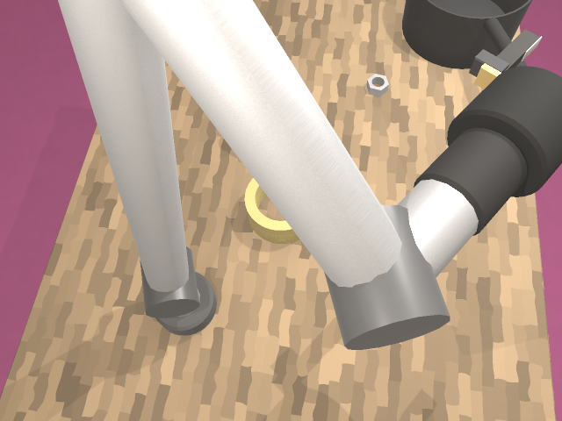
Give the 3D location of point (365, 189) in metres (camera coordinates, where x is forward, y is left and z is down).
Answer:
(0.283, -0.046, -0.012)

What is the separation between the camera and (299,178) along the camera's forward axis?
0.851 feet

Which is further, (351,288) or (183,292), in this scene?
(183,292)

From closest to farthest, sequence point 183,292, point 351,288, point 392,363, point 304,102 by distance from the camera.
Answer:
point 304,102
point 351,288
point 183,292
point 392,363

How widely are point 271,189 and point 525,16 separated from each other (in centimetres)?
216.3

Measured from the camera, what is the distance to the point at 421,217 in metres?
0.319

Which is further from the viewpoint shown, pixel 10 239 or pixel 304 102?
pixel 10 239

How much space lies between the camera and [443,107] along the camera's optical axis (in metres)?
0.865

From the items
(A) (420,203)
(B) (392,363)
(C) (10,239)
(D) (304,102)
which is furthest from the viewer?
(C) (10,239)

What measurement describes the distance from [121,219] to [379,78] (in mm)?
482

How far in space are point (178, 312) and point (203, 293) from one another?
0.068 m

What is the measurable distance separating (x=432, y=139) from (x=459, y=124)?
48.2 cm

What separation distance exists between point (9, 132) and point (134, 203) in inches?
69.06

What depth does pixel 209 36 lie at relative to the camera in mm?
223

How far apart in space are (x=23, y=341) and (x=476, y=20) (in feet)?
2.667

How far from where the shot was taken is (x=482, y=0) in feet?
3.163

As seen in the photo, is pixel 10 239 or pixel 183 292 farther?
pixel 10 239

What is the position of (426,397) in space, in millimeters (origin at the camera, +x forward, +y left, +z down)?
(664, -185, 239)

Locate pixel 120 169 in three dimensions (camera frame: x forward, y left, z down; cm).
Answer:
(37.8, 11.6, -3.0)

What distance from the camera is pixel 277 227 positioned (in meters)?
0.727

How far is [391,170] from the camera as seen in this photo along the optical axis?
815 mm

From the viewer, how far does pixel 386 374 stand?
26.71 inches

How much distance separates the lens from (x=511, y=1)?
36.19 inches
